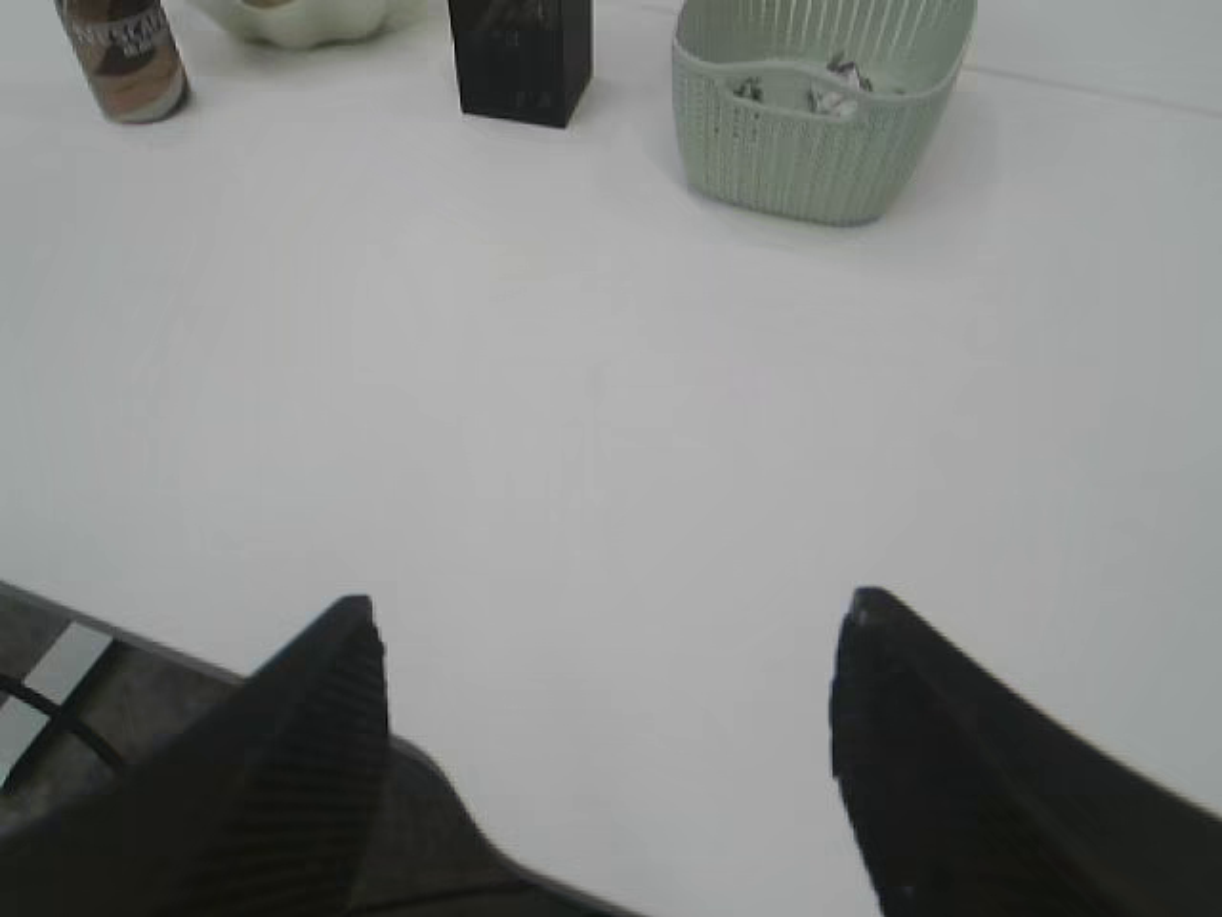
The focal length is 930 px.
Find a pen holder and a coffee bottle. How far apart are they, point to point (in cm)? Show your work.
Pen holder: pixel (522, 58), depth ≈ 57.8 cm
Coffee bottle: pixel (121, 58), depth ≈ 57.0 cm
Gap across the image ≈ 24.1 cm
Depth gap = 57.8 - 57.0 = 0.8 cm
Distance = sqrt(gap across the image^2 + depth gap^2) = sqrt(24.1^2 + 0.8^2) = 24.1 cm
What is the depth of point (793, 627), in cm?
37.6
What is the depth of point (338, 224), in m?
0.54
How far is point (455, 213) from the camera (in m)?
0.55
